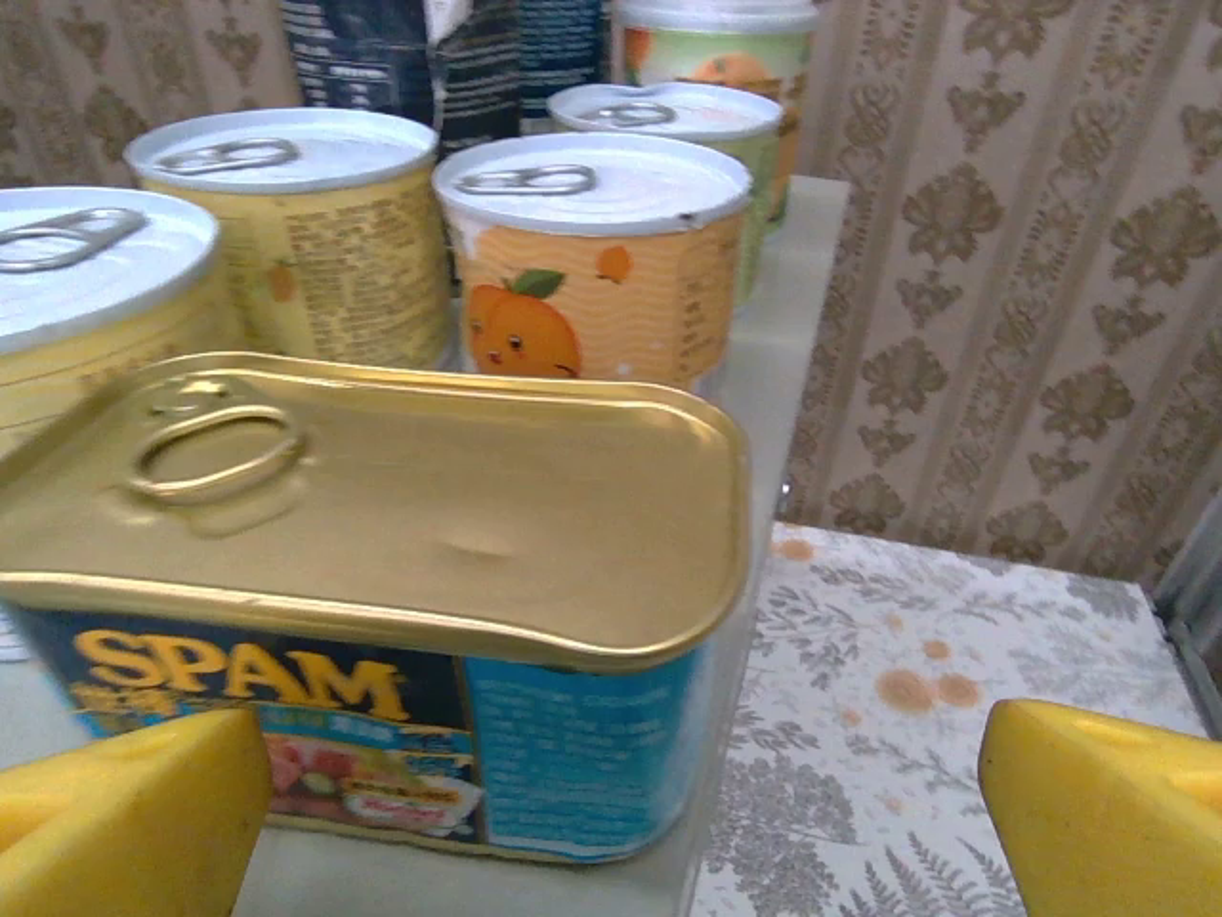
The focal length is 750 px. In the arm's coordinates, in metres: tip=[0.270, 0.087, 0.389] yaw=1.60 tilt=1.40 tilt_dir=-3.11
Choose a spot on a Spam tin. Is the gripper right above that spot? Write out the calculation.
Spam tin: pixel (380, 574)
Where the gripper would land: (626, 742)
Offset right in the image ≈ -0.030 m
Offset up in the image ≈ 0.008 m
Image right, in the arm's axes = (cos(yaw), sin(yaw)) = (cos(1.60), sin(1.60)) = (-0.029, 1.000)
Image up, in the arm's axes = (-sin(yaw), cos(yaw)) = (-1.000, -0.029)
Move = offset right × image right + offset up × image up = -0.030 × (-0.029, 1.000) + 0.008 × (-1.000, -0.029) = (-0.007, -0.030) m
New position = tip + move = (0.270, 0.087) + (-0.007, -0.030) = (0.263, 0.057) m
Distance to move = √((-0.007)² + (-0.030)²) = 0.031 m
Lined up (within 0.02 m)? 0.031 ≥ 0.02, so no
